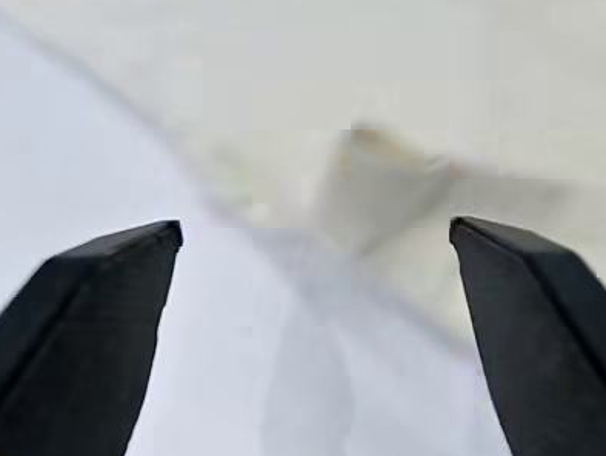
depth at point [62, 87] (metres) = 0.25
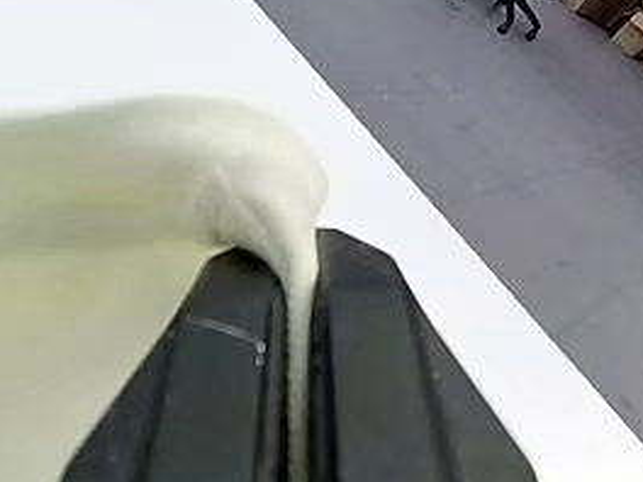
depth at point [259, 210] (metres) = 0.08
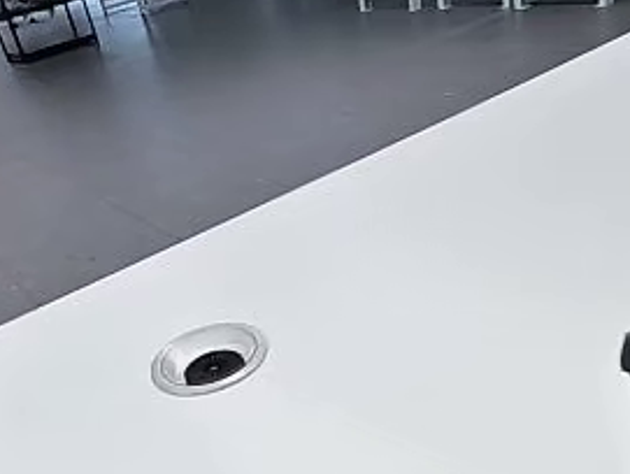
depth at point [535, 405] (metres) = 0.30
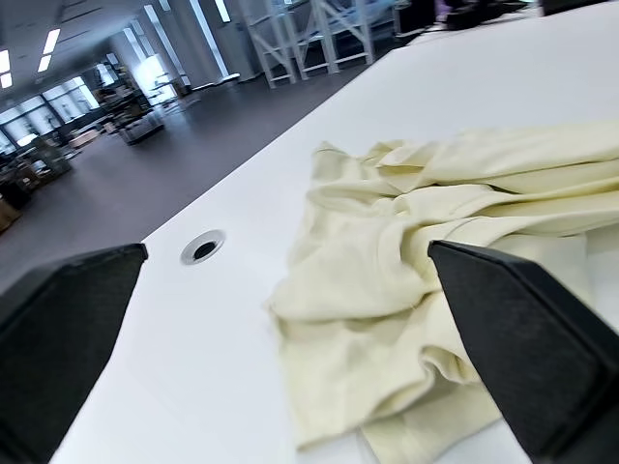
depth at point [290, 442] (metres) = 0.17
